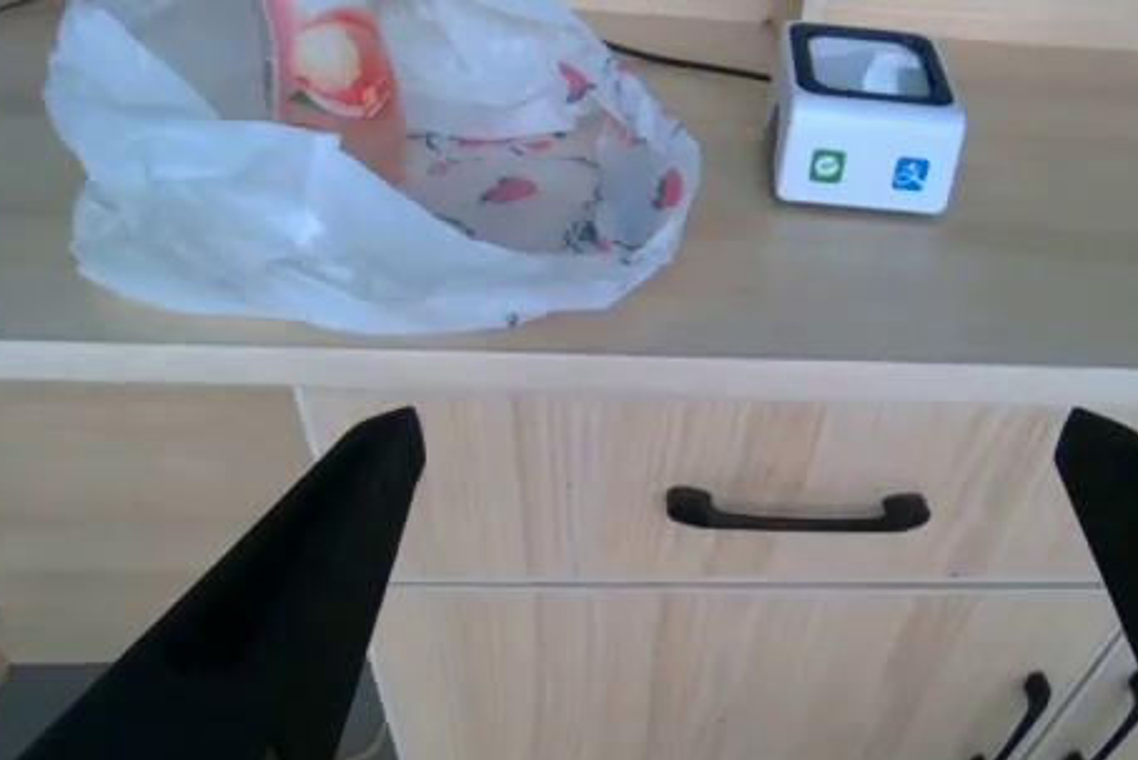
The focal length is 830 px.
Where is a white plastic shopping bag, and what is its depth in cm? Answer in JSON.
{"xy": [261, 214], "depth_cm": 28.1}
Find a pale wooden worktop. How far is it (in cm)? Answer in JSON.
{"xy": [1089, 277], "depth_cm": 44.1}
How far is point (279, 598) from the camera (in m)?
0.089
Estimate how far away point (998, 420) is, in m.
0.390
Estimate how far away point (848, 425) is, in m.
0.385
